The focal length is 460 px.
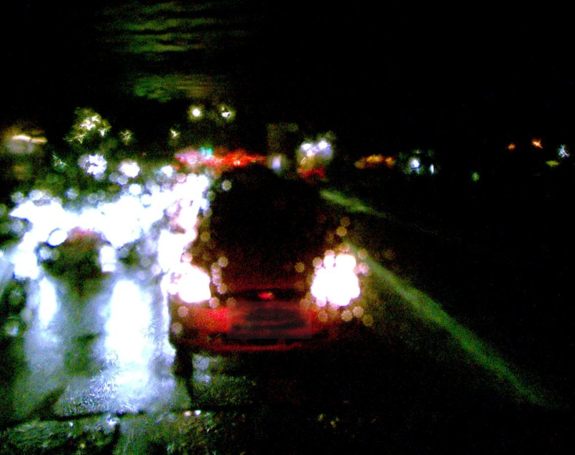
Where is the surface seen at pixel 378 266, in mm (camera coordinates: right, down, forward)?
(1372, 563, 7225)

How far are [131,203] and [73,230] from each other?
4.87 feet

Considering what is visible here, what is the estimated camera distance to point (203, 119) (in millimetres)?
77598

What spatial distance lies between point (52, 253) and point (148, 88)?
41.4ft

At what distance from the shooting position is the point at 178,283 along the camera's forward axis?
377 centimetres

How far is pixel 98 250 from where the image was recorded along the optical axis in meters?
8.09

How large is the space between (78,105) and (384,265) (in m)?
20.8

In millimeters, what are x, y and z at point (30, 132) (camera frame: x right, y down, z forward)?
(-13538, -4970, 23113)

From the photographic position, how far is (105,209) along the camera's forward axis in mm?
8011

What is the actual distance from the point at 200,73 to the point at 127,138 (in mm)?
61567

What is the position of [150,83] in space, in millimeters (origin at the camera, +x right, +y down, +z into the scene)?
(-5564, -5813, 17793)

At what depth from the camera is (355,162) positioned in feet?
243

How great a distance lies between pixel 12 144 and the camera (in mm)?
20952

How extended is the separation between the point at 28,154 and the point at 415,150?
5038 centimetres

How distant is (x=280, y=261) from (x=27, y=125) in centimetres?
2353

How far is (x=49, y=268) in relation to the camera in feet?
25.8

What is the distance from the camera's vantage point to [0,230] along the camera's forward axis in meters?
4.34

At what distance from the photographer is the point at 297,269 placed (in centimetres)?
394
